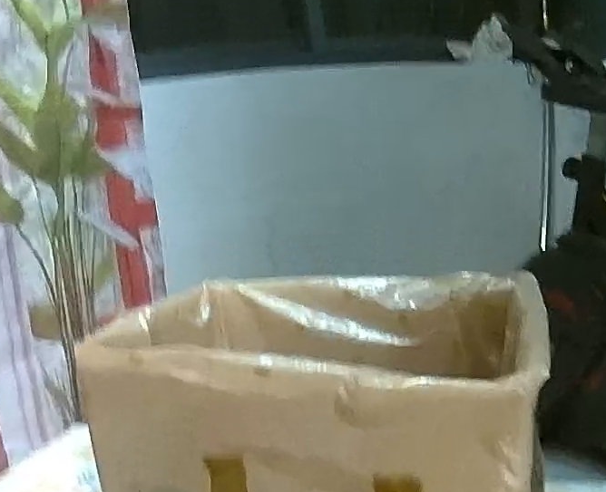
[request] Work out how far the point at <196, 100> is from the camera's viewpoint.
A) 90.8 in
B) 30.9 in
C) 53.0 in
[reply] C) 53.0 in
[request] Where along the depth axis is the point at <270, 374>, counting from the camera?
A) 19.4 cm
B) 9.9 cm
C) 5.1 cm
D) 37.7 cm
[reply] D) 37.7 cm
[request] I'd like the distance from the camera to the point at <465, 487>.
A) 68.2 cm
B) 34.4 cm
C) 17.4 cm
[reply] B) 34.4 cm
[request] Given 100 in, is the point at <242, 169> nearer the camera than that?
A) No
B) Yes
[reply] B) Yes
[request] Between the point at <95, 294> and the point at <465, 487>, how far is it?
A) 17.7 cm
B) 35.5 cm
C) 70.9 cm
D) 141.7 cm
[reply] C) 70.9 cm
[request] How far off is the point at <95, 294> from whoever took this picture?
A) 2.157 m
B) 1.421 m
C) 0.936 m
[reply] C) 0.936 m
